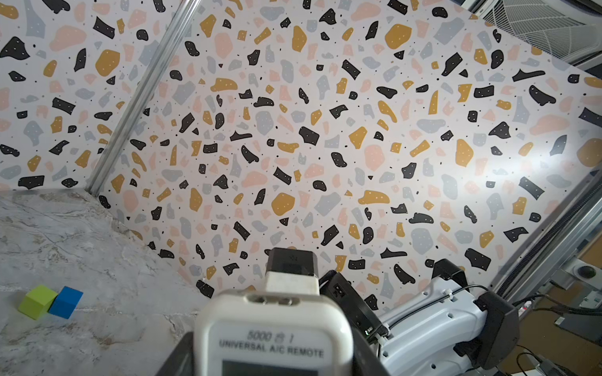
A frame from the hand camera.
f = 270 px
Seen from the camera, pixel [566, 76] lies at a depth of 699 millimeters.
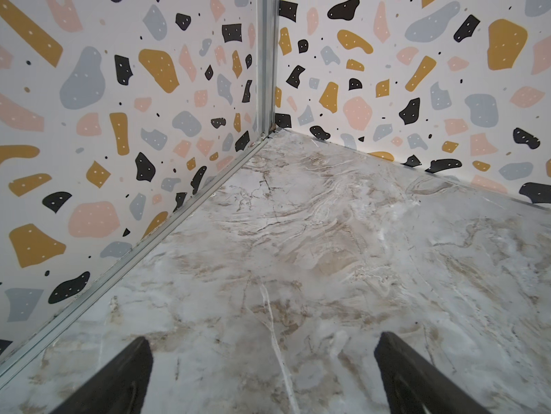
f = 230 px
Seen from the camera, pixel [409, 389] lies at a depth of 76 millimeters.
